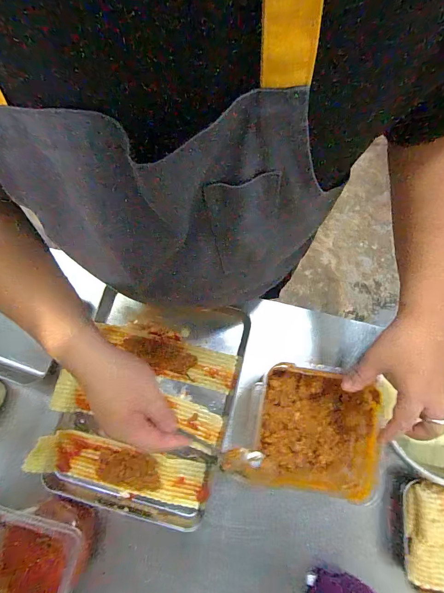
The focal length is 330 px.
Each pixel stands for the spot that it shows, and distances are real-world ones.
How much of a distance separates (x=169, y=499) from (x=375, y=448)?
0.366 m

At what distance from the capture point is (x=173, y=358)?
2.085 feet

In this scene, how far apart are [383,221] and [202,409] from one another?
132.4 cm

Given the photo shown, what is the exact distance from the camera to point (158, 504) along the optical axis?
0.587m

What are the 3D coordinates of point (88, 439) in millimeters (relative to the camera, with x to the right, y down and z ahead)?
(-252, 270, 617)

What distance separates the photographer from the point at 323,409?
54.4 centimetres

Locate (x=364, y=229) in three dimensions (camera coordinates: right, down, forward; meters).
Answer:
(0.664, -0.310, 1.524)

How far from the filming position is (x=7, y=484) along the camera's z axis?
0.587 metres

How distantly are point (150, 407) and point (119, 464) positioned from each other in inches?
12.41

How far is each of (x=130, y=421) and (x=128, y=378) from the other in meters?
0.046

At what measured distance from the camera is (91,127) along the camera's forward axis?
0.213 meters

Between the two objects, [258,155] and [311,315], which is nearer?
[258,155]

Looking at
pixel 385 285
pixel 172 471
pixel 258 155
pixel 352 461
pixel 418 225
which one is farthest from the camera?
pixel 385 285

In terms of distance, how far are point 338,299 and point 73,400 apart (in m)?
1.130

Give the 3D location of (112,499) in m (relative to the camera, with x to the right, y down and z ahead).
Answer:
(-0.198, 0.366, 0.589)

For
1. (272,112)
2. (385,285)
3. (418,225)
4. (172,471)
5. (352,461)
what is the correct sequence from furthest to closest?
(385,285), (172,471), (352,461), (418,225), (272,112)

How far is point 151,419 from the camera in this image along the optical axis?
13.88 inches

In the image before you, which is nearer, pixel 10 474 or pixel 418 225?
pixel 418 225

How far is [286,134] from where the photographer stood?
0.218 metres

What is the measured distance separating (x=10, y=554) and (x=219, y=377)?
1.406 feet

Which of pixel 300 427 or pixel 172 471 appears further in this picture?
pixel 172 471

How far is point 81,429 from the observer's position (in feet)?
2.008

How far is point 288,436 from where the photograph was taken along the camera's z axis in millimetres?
520
